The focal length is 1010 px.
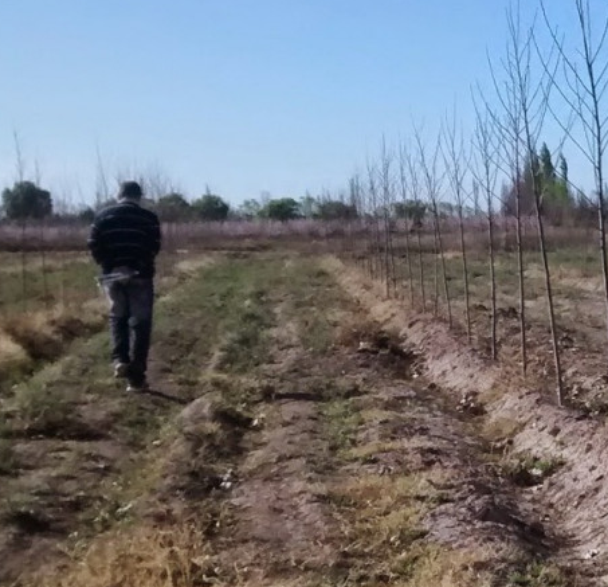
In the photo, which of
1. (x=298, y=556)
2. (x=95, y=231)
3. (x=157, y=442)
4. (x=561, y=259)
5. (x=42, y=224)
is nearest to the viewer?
(x=298, y=556)

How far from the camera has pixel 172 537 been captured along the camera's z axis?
5411mm

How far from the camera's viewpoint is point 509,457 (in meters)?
7.70

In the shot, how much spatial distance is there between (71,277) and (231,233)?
27.5m

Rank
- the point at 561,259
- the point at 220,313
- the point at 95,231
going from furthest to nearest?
1. the point at 561,259
2. the point at 220,313
3. the point at 95,231

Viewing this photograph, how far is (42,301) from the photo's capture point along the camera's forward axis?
71.8 ft

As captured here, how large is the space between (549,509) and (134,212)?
562 centimetres

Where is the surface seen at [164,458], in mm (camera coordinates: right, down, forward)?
(-1062, 1262, 7850)

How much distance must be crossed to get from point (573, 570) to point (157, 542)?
2175mm

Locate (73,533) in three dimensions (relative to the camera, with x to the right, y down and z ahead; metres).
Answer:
(-1.36, 1.42, 6.12)

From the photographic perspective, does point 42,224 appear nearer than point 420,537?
No

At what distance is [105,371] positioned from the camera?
1165 centimetres

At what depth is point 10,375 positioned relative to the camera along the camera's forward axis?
43.0 feet

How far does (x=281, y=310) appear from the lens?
20154 mm

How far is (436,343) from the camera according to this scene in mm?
13584

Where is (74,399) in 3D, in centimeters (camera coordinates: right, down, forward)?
(-221, 102, 997)

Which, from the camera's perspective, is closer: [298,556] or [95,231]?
[298,556]

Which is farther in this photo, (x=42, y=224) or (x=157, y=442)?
(x=42, y=224)

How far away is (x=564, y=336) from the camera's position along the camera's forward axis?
14563 mm

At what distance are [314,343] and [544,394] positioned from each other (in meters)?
5.73

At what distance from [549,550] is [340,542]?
1172 mm

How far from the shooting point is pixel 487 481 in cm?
670

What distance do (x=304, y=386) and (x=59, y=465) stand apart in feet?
12.0
